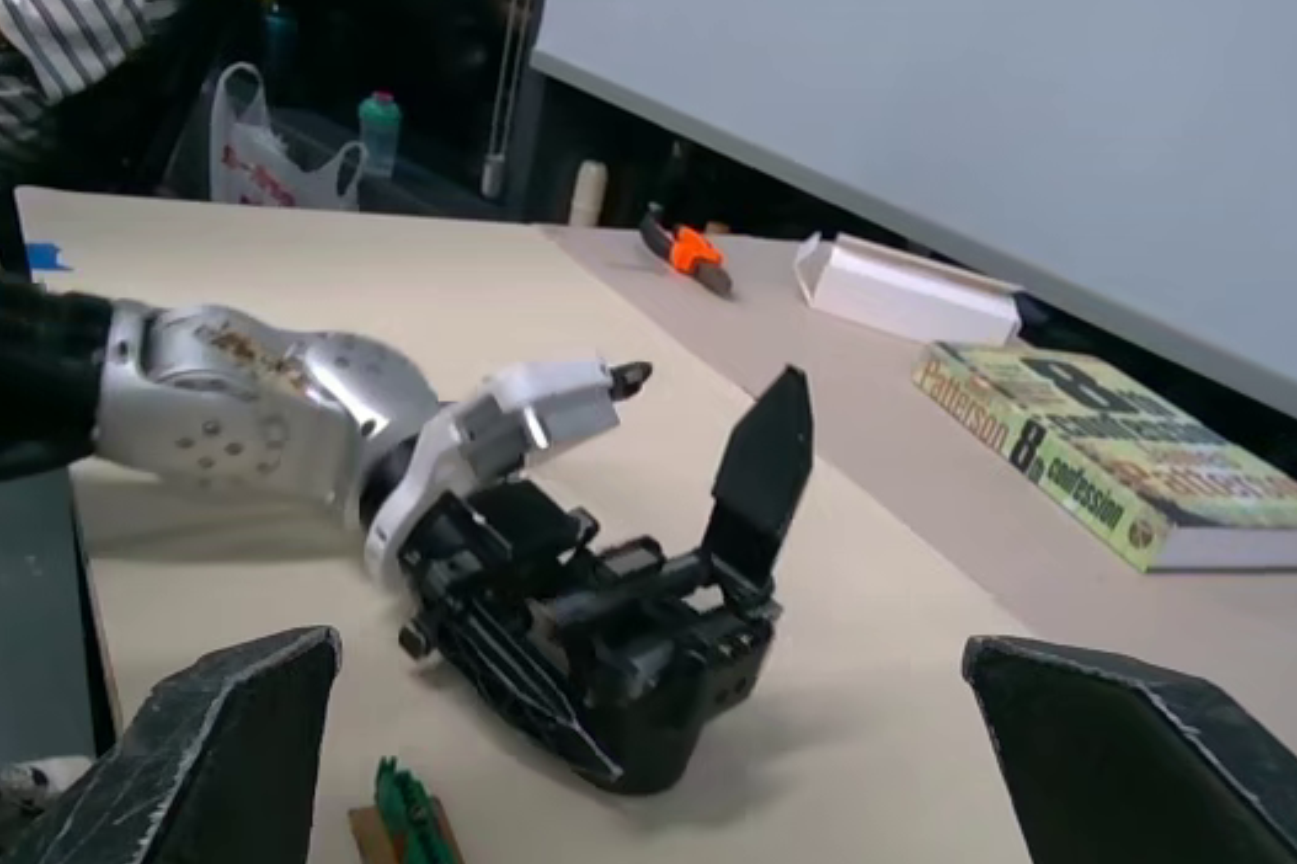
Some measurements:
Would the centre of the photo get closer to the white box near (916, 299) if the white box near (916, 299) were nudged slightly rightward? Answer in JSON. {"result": "no"}
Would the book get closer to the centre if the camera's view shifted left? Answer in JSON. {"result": "no"}
